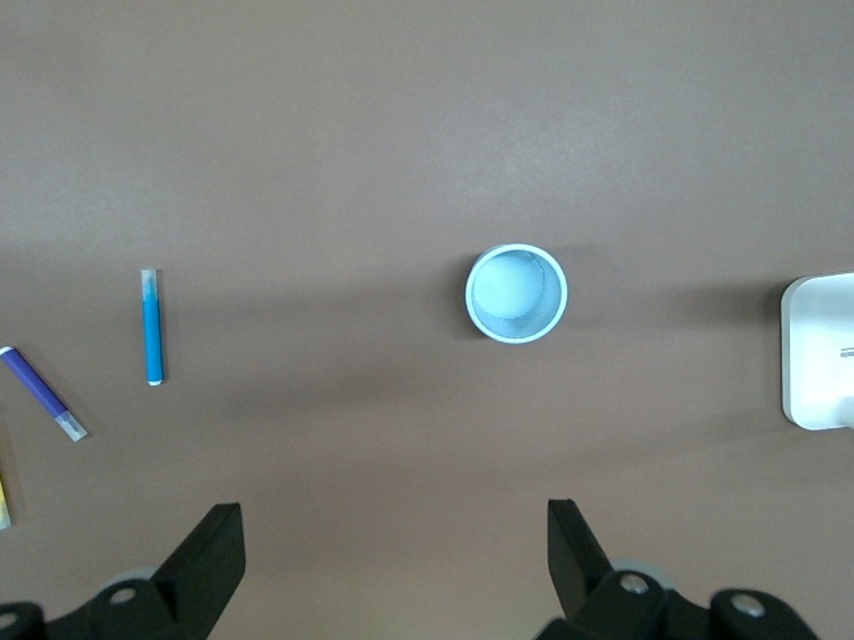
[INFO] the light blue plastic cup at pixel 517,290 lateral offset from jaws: right 10.7 cm
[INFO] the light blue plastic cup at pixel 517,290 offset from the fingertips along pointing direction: 39.5 cm
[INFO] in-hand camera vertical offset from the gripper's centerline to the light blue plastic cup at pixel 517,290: up 4.9 cm
